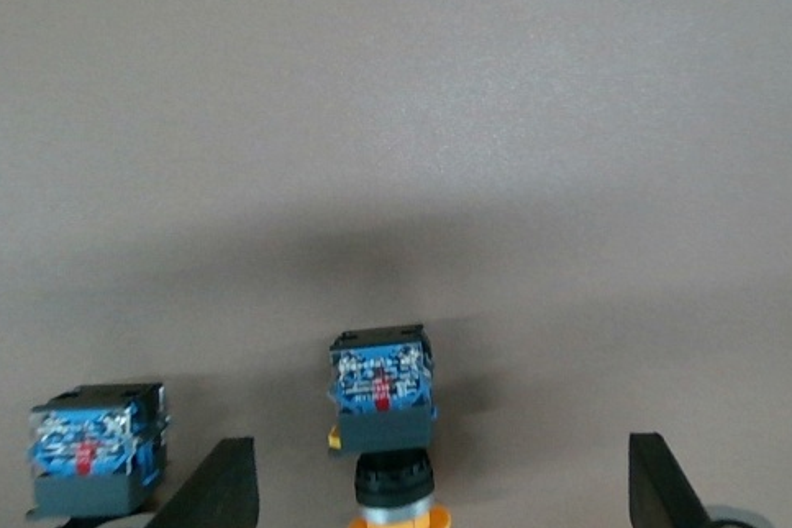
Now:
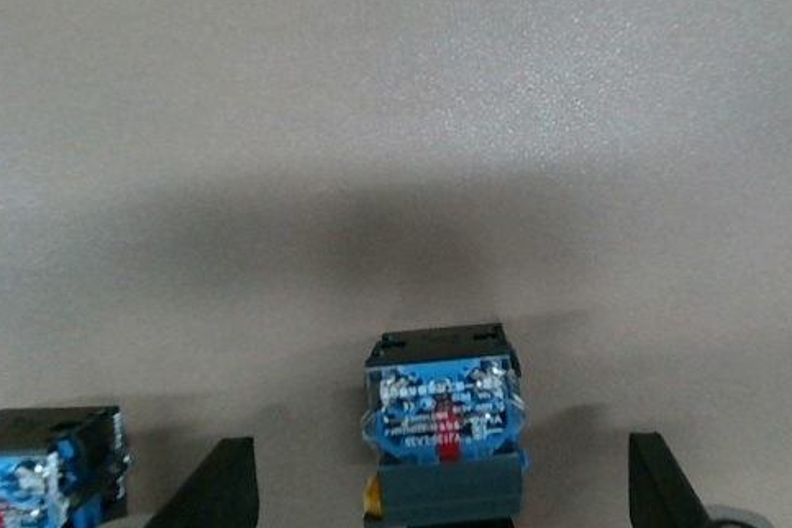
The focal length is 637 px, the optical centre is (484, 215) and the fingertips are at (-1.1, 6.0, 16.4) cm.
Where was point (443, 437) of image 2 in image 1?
[379, 395]
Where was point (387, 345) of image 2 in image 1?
[345, 338]
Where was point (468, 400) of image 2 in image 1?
[394, 371]
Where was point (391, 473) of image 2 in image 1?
[346, 419]
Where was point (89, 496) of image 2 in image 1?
[147, 439]
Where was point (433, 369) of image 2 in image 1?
[373, 351]
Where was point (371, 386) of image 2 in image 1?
[333, 363]
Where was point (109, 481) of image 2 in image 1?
[156, 433]
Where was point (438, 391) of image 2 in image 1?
[376, 365]
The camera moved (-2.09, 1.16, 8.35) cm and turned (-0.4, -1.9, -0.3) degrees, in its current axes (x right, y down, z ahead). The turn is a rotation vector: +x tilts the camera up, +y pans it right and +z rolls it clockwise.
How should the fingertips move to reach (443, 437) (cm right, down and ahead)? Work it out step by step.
In image 1: (379, 395)
Lens distortion: small
Corrected for the turn = (379, 395) rotated by (0.4, 1.9, 0.3) degrees = (400, 389)
Shift in y = 389 − 437 = -48 px
Pixels from centre = 389 − 215 = 174 px
Depth = (focal length × move down − pixels from centre × move ahead) ÷ shift = (637 × 1.16 − 174 × 8.35) ÷ (-48) = (738.92 − 1452.9) ÷ (-48) = -713.98 ÷ (-48) = 14.9 cm
Right of the camera = (x − centre x) × depth ÷ focal length = (443 − 484) × 14.9 ÷ 637 = -1.0 cm
Down from the camera = (y − centre y) × depth ÷ focal length = (437 − 215) × 14.9 ÷ 637 = 5.2 cm
From the fingertips = (right, down, depth) − fingertips = (-1.0, 5.2, 14.9) − (-1.1, 6.0, 16.4) = (0.1, -0.8, -1.5) cm
Between the fingers? yes
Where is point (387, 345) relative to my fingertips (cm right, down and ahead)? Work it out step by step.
In image 1: (345, 338)
Lens distortion: small, but the shift is too small to rely on once the turn is undone
Depth by eye ≈ 15.9 cm
Right of the camera = (x − centre x) × depth ÷ focal length = (387 − 484) × 15.9 ÷ 637 = -2.4 cm
Down from the camera = (y − centre y) × depth ÷ focal length = (345 − 215) × 15.9 ÷ 637 = 3.2 cm
From the fingertips = (right, down, depth) − fingertips = (-2.4, 3.2, 15.9) − (-1.1, 6.0, 16.4) = (-1.3, -2.8, -0.5) cm
Between the fingers? no
